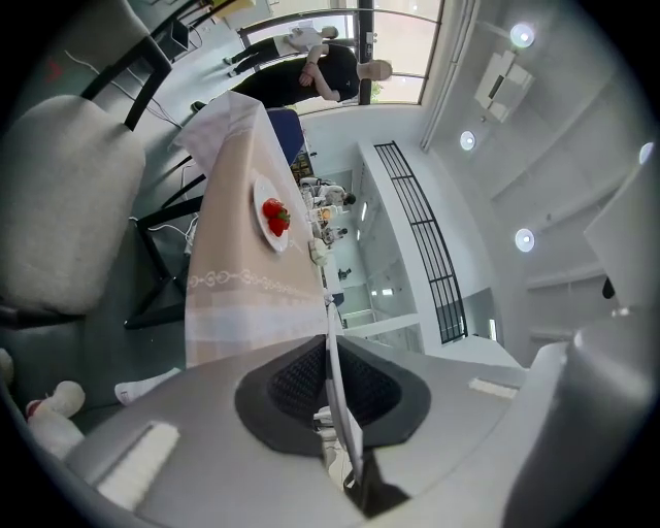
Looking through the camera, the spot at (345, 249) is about 5.5 metres away.
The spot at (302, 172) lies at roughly 3.7 metres from the camera.
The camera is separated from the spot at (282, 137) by 0.8 metres.
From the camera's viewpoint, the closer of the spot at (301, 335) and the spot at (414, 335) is the spot at (301, 335).
